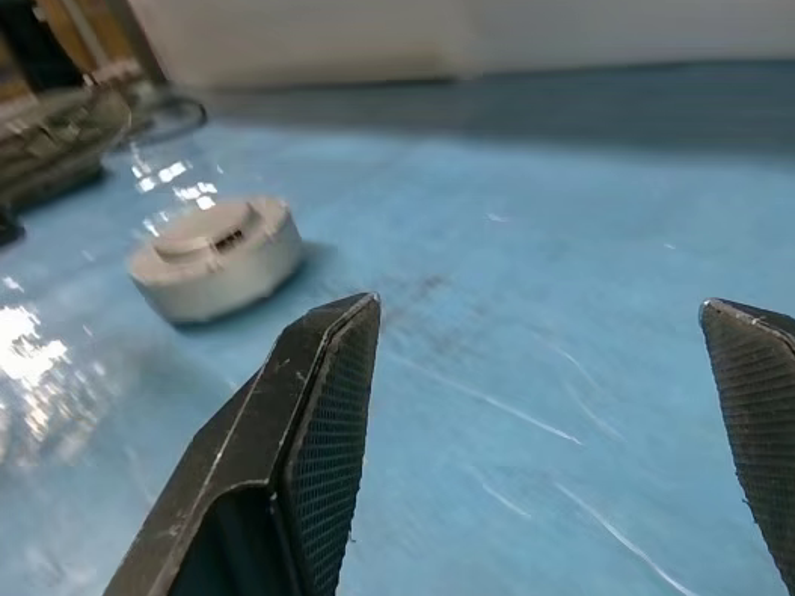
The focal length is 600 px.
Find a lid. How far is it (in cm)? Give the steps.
Position in the image: (211, 230)
Endpoints: (139, 289), (295, 226)
Apparent size = √((295 - 139)² + (289 - 226)²) = 168 px
Physical size ≈ 9.2 cm
Depth = focal length · physical size / apparent size = 600 · 9.2 / 168 = 32.9 cm
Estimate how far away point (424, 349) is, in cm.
27.9
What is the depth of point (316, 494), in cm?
6.9
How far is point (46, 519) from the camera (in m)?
0.248
